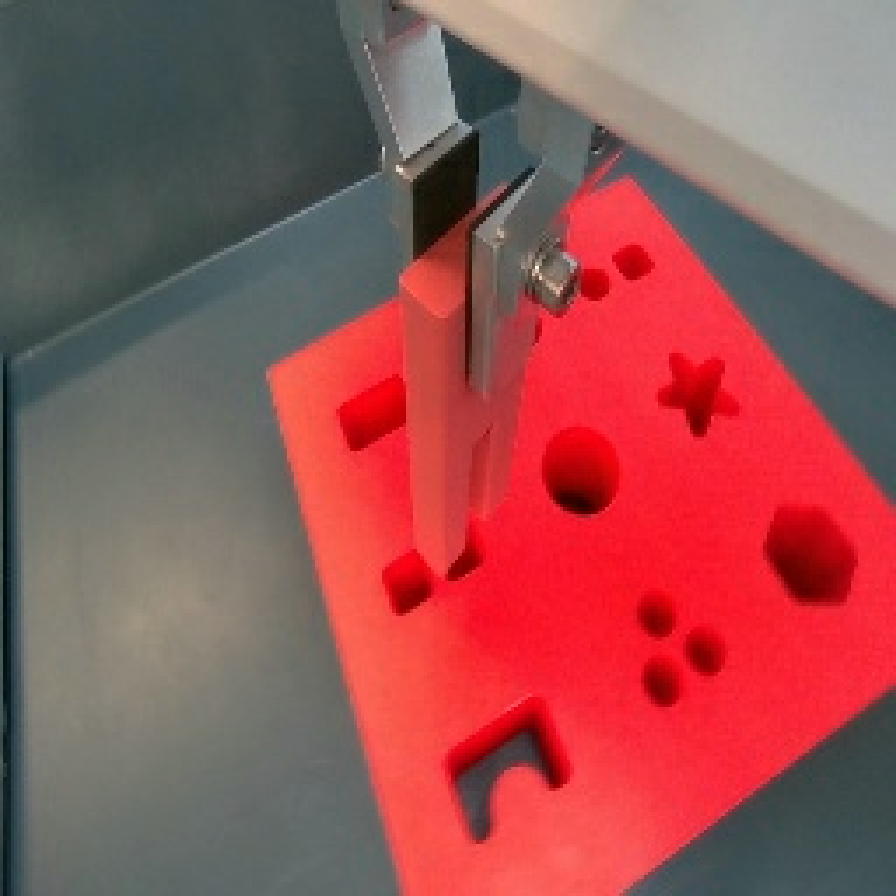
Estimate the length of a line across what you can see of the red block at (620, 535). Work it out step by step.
Real span ≈ 22.5 cm
Edges: (348, 681), (823, 427)
Apparent span = sqrt((823 - 348)^2 + (681 - 427)^2) = 539 px
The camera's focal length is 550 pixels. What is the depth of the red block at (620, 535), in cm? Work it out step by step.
Distance from the camera = focal length * real span / apparent span = 550 * 22.5 / 539 = 23.0 cm
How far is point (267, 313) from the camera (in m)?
0.375
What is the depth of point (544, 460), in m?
0.256
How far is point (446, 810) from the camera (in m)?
0.198
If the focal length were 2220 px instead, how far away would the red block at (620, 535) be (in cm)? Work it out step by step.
Distance from the camera = focal length * real span / apparent span = 2220 * 22.5 / 539 = 92.7 cm
